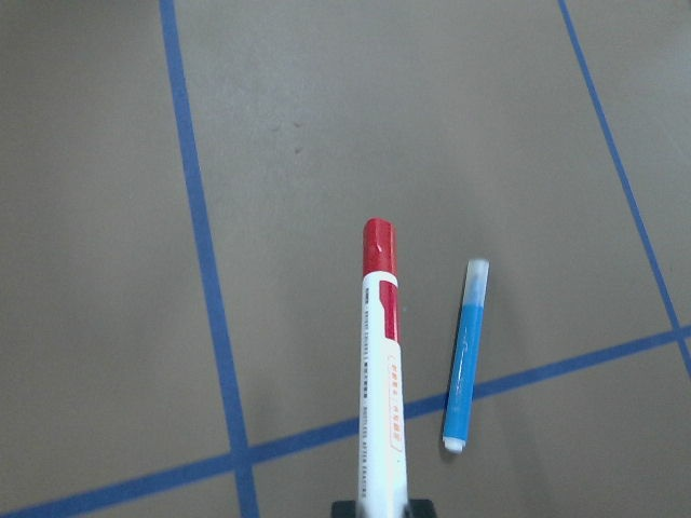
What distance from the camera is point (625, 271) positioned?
44.4 centimetres

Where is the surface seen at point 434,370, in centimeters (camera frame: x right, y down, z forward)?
(6.1, 7.6, 34.6)

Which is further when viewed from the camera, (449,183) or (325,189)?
(449,183)

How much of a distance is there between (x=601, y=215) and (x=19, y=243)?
450 mm

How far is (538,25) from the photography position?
0.500 meters

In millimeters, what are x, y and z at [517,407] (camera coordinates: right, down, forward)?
(124, 106, 362)

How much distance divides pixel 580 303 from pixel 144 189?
1.127 ft

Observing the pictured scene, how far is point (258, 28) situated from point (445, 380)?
29.1 cm

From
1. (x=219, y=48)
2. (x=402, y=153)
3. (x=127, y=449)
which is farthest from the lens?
(x=402, y=153)

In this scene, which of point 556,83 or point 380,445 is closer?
point 380,445

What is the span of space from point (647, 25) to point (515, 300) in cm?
41.6

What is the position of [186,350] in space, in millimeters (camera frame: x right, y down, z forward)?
(-92, 52, 290)

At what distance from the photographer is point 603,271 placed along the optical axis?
434 mm

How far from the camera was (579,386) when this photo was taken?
1.273 feet

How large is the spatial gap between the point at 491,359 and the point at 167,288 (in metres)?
0.230

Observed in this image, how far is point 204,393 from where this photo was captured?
28.7cm

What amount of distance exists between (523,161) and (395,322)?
0.311m

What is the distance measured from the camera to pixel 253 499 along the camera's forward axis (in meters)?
0.280

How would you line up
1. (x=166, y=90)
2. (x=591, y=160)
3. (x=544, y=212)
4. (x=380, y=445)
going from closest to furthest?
1. (x=380, y=445)
2. (x=166, y=90)
3. (x=544, y=212)
4. (x=591, y=160)

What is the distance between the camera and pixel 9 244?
273 millimetres

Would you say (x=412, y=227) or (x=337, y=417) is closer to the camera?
(x=337, y=417)

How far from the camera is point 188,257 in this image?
12.06 inches

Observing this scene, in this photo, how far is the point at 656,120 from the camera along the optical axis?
20.78 inches
